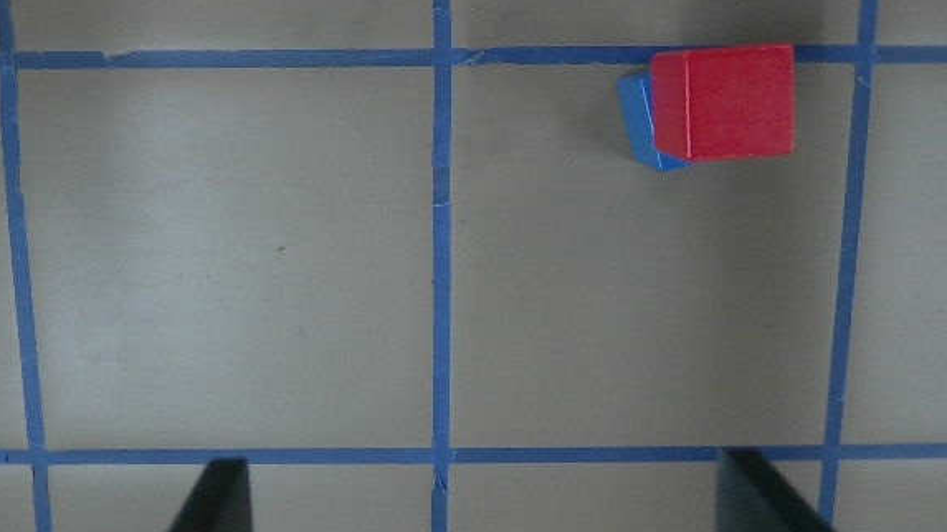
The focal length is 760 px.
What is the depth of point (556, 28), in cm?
42.8
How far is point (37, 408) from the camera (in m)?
0.461
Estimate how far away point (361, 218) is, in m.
0.444
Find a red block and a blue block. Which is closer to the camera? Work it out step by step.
Red block: at (724, 98), depth ≈ 34.1 cm
Blue block: at (633, 86), depth ≈ 39.7 cm
Compare the depths: 34.1 < 39.7
Closer to the camera: red block
